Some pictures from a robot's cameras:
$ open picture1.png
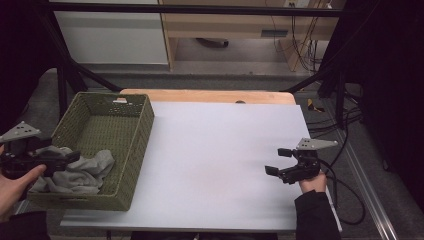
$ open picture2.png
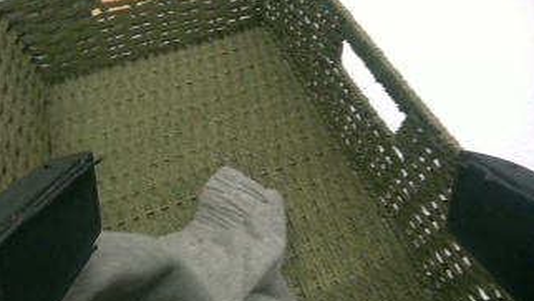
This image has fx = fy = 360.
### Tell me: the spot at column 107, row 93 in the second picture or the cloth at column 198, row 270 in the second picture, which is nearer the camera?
the cloth at column 198, row 270 in the second picture

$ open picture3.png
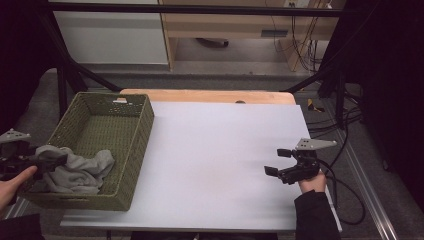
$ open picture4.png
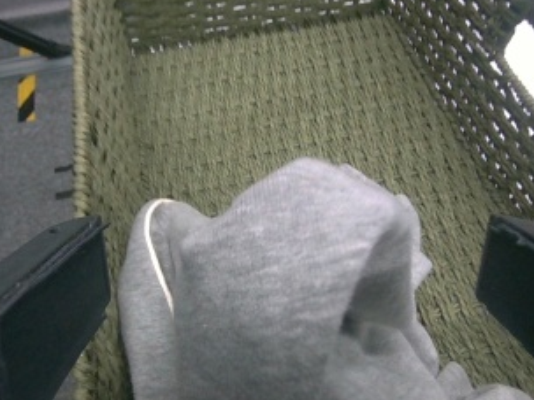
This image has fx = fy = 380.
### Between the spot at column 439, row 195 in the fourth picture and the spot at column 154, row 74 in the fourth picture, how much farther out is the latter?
5.6 centimetres

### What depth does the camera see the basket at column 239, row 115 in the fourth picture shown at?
31.4 centimetres

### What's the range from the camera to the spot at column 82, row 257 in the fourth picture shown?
8.0 centimetres

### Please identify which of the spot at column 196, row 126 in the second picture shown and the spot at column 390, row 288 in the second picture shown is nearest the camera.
the spot at column 390, row 288 in the second picture shown

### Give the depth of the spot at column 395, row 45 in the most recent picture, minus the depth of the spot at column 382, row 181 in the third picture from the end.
6.6 centimetres

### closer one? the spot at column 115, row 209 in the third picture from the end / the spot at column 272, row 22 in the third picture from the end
the spot at column 115, row 209 in the third picture from the end

